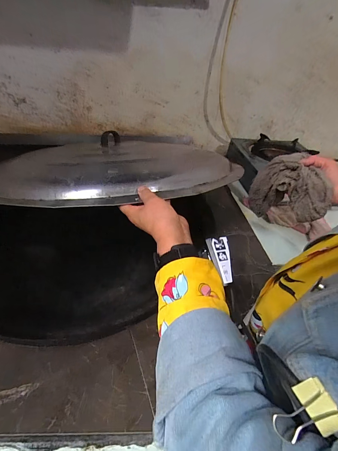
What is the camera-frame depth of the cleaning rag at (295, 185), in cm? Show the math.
Opposite edges: (248, 191), (332, 191)
Physical size across the line of sight ≈ 18.1 cm
Size in pixels = 332 − 248 = 84 px
Focal length ≈ 240 px
Depth = focal length × physical size / size in pixels = 240 × 18.1 / 84 = 51.7 cm
